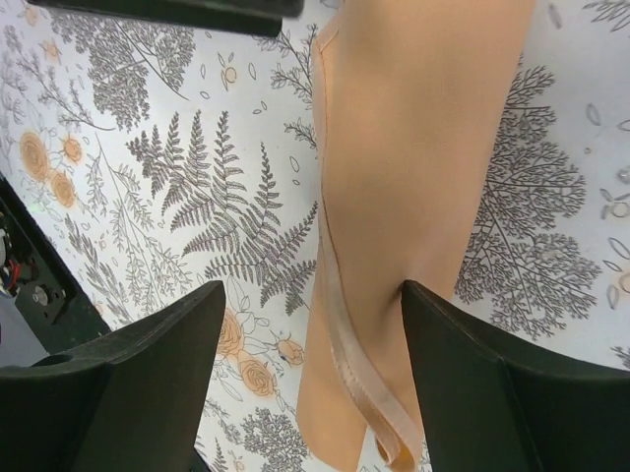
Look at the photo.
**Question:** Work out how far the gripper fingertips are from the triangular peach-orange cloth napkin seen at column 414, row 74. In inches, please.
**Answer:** 3.3in.

